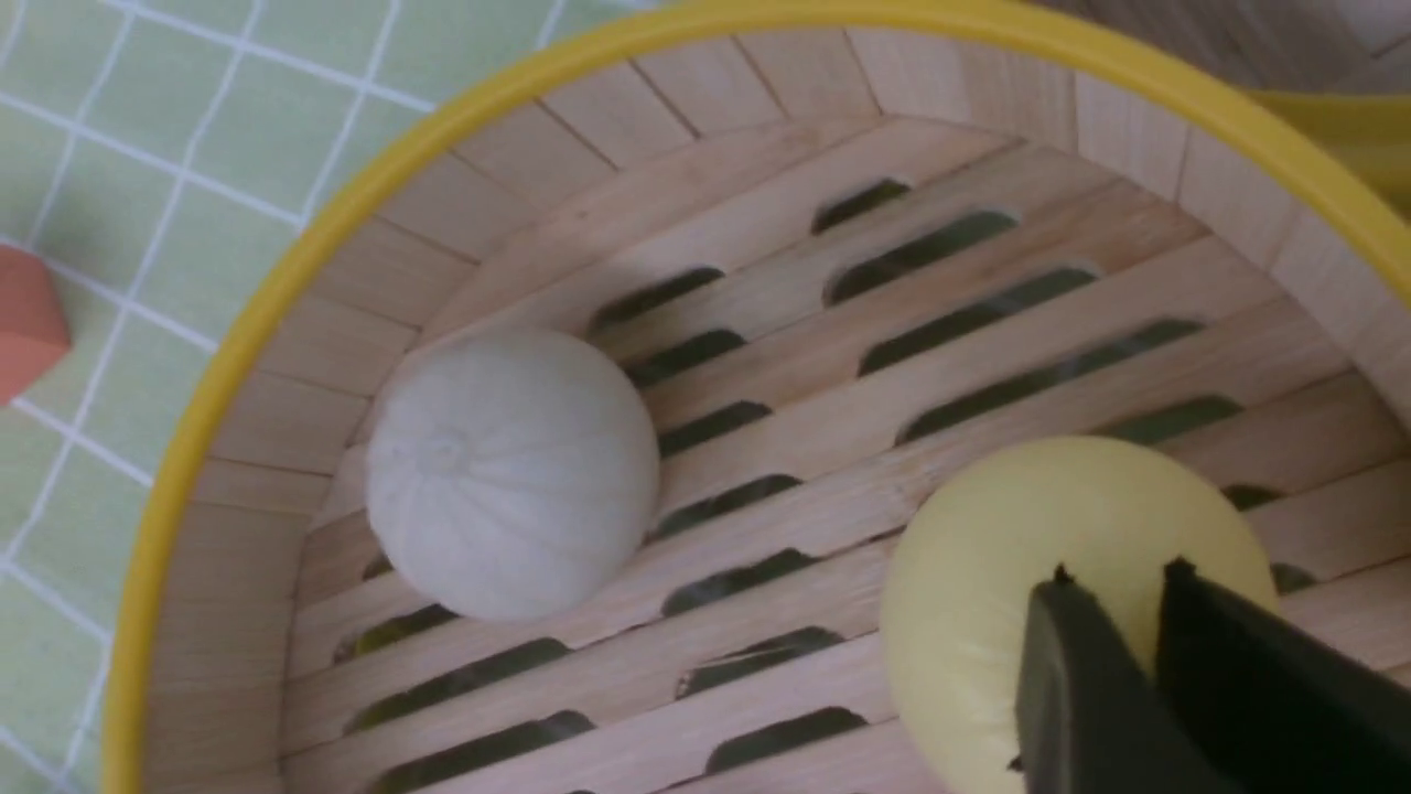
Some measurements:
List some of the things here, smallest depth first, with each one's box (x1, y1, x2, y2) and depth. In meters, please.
1. bamboo steamer basket: [104, 0, 1411, 794], 0.181 m
2. red block: [0, 247, 71, 405], 0.285 m

